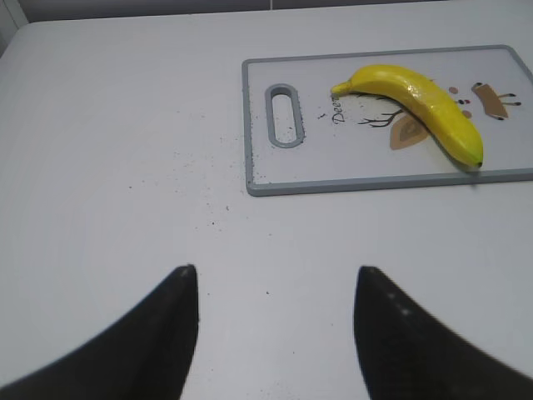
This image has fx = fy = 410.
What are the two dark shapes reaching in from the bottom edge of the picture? They are the fingers of the gripper.
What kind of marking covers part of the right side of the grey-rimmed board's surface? Printed black and brown drawings
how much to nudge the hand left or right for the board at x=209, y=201 Looks like 6.5 centimetres to the left.
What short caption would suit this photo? Banana on a cutting board
